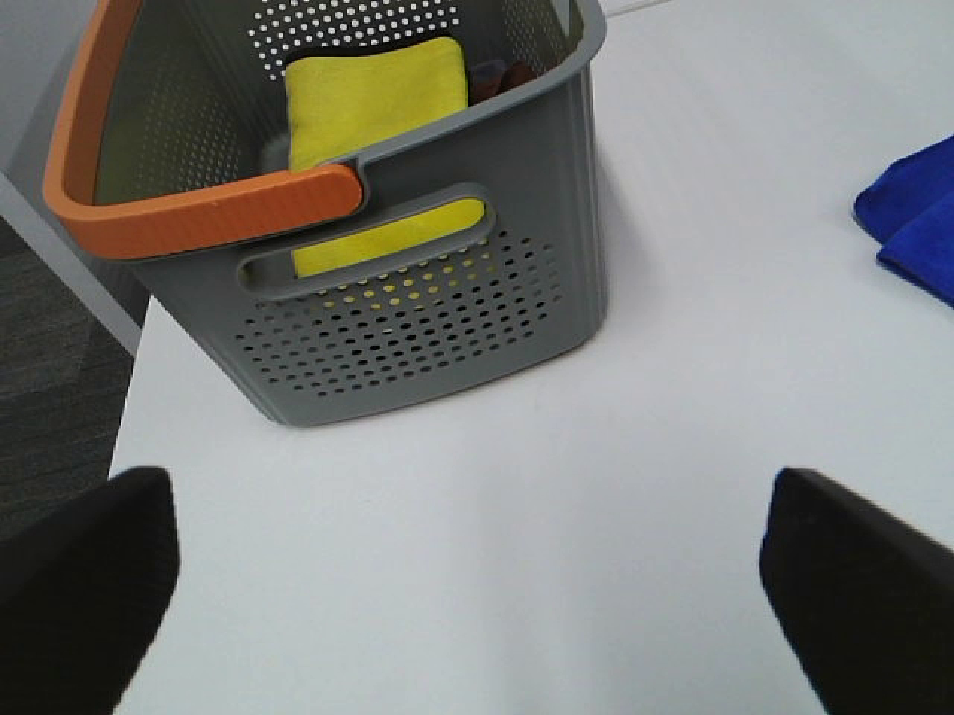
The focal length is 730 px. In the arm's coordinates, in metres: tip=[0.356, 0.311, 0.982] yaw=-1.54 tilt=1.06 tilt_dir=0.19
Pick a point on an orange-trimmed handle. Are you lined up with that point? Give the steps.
Orange-trimmed handle: at (210, 201)
Going straight down, the gripper lands: below the picture
Gap right in the picture ≈ -0.116 m
Gap up in the picture ≈ 0.163 m
Picture right, in the arm's axes = (cos(yaw), sin(yaw)) = (cos(-1.54), sin(-1.54)) = (0.031, -1.000)
Picture up, in the arm's axes = (-sin(yaw), cos(yaw)) = (1.000, 0.031)
Move = gap right × picture right + gap up × picture up = -0.116 × (0.031, -1.000) + 0.163 × (1.000, 0.031) = (0.159, 0.121) m
New position = tip + move = (0.356, 0.311) + (0.159, 0.121) = (0.515, 0.432) m
Length of the move = √(0.159² + 0.121²) = 0.200 m
Lined up (within 0.02 m)? 0.200 ≥ 0.02, so no
